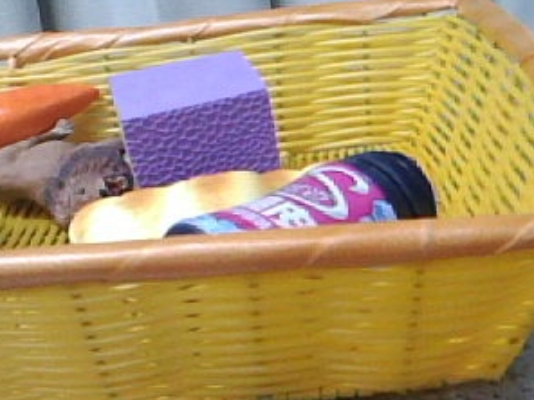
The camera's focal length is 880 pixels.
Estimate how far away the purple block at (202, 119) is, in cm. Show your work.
True size ≈ 5.9 cm
Endpoints: (123, 134), (272, 106)
Apparent size = √((272 − 123)² + (134 − 106)²) = 152 px
Distance from the camera = focal length × true size ÷ apparent size = 880 × 5.9 ÷ 152 = 34.2 cm
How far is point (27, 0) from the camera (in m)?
0.610
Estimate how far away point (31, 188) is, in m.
0.391
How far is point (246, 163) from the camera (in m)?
0.356
